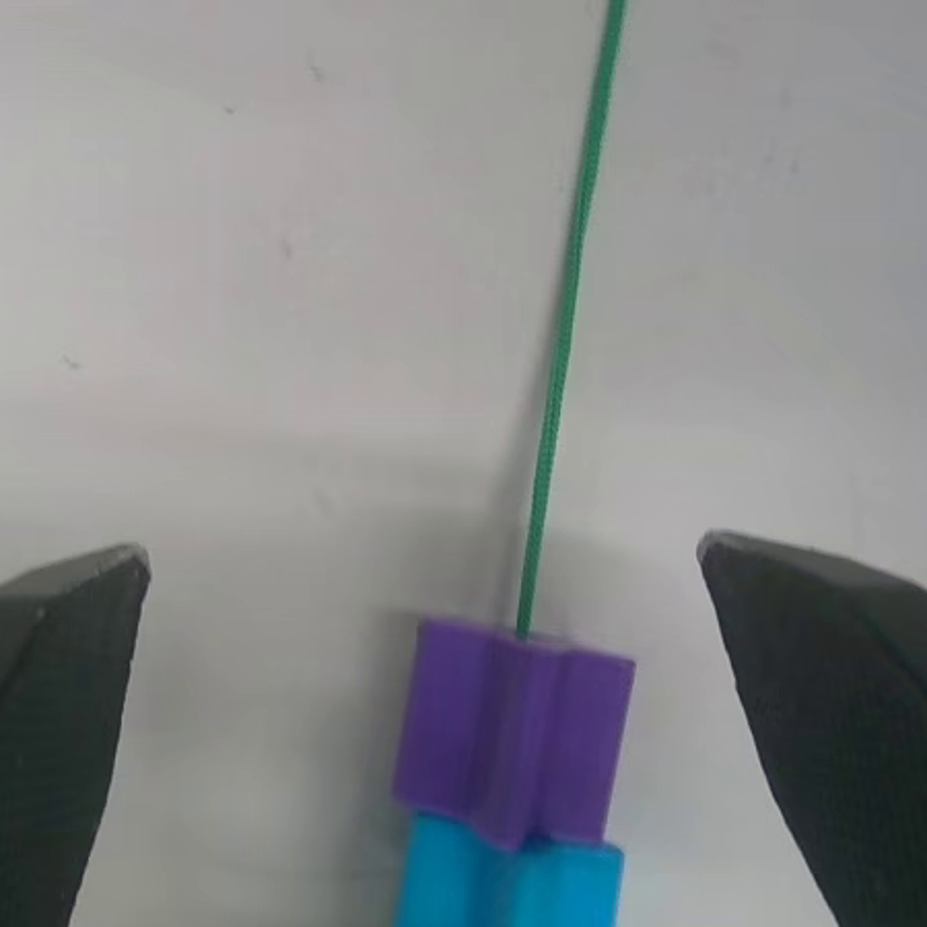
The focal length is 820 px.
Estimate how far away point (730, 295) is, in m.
0.14
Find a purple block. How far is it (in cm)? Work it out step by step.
Pixel: (513, 722)
Opposite edges: (406, 721), (617, 761)
Apparent span = sqrt((617 - 406)**2 + (761 - 721)**2) = 215 px
Physical span ~ 3.0 cm
Distance = focal length * physical span / apparent span = 820 * 3.0 / 215 = 11.4 cm
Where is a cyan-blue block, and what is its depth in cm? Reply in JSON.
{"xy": [491, 917], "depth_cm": 11.1}
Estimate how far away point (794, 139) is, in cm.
13.5
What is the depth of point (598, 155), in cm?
13.6
